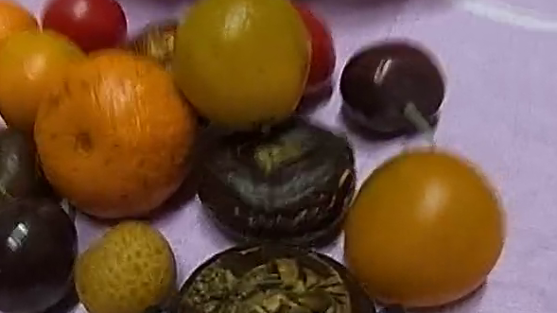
(1) If a robot used the dark brown round fruit at x=392, y=83's position as its estimate of where the red fruit at x=83, y=15 is, which way would that estimate be off in the image, right or left? Format: JSON
Solution: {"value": "right"}
(2) Sweeping sideways from the photo's centre, which direction gets you to the dark brown round fruit at x=392, y=83 before you hit the edge, left or right? Format: JSON
Solution: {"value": "right"}
(3) Does the small yellow fruit at x=125, y=275 fail to be farther from the camera than the red fruit at x=83, y=15? Format: JSON
Solution: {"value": "yes"}
(4) Pulled directly away from the camera, would the red fruit at x=83, y=15 lead the way ahead of the small yellow fruit at x=125, y=275? Format: JSON
Solution: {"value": "yes"}
